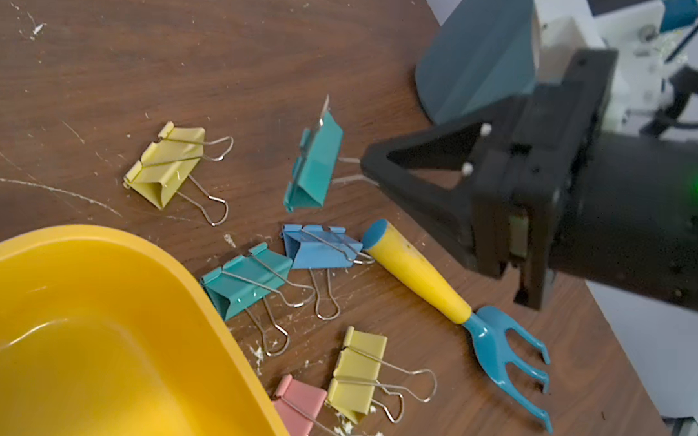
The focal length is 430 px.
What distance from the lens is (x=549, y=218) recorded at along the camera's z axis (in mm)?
172

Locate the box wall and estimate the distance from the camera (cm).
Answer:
[115,240], 15.1 cm

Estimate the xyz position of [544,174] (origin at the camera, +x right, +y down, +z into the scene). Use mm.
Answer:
(66, -13, 171)

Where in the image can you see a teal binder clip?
(310, 165)

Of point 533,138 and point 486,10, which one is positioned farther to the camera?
point 486,10

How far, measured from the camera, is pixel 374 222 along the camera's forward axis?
336 mm

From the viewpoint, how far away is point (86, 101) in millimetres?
236

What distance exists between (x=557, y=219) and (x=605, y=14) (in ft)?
0.359

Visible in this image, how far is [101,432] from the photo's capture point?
0.175 m

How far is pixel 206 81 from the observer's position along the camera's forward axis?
0.302m

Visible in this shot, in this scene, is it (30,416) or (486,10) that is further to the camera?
(486,10)

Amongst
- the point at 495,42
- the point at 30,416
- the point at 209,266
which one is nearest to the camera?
the point at 30,416

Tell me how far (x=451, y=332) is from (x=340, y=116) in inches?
7.39

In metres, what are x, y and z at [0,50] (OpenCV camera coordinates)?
(-0.194, -0.088, 0.215)

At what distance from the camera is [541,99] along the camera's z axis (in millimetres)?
191

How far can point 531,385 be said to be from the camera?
0.398 metres

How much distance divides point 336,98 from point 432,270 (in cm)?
16.0

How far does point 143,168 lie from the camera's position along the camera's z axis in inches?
9.40

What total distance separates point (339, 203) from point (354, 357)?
110 mm
